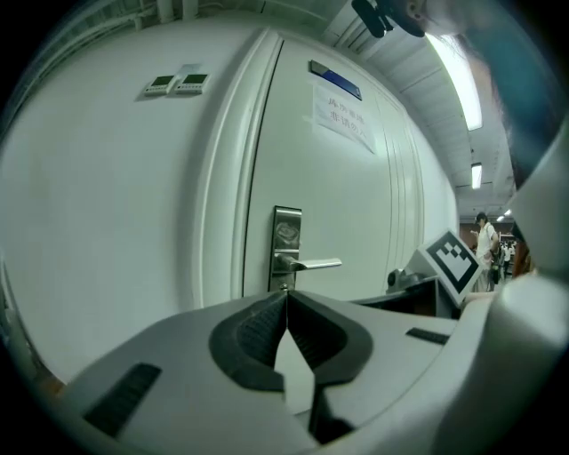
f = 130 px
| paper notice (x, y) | column 342, row 116 |
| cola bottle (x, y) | Not in view. |
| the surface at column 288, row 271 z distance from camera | 12 inches. |
